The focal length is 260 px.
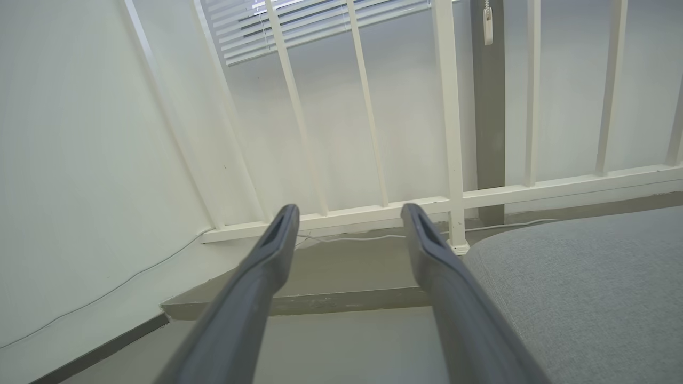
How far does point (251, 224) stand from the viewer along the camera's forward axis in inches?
35.54

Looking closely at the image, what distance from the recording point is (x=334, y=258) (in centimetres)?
91.3

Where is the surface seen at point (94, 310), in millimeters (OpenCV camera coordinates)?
(-764, 368, 770)

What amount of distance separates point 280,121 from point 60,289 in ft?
2.765

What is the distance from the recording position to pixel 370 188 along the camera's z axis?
3.381 feet

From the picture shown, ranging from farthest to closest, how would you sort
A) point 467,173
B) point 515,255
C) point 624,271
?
point 467,173, point 515,255, point 624,271

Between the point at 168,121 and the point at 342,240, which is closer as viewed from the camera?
the point at 168,121

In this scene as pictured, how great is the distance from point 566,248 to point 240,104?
1.003 m

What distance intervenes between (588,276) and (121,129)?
1.065 m

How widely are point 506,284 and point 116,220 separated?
0.993m

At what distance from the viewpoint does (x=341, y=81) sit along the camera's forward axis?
0.903m

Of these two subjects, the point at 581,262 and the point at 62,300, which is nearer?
the point at 581,262

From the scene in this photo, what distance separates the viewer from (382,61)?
0.863 metres

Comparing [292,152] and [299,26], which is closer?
[299,26]

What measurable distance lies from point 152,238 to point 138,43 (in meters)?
0.587

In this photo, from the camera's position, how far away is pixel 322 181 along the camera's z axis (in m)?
1.045

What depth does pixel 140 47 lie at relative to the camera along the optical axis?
2.347 feet

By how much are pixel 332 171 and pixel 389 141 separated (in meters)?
0.245

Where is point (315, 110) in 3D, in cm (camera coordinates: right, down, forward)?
(-9.5, -29.4, 95.3)

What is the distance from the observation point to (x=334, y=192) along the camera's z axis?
1.060 meters

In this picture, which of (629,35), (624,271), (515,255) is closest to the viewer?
(624,271)

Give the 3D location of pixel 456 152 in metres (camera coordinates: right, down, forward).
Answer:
(0.307, -0.103, 0.696)

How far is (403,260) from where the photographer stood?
817 mm
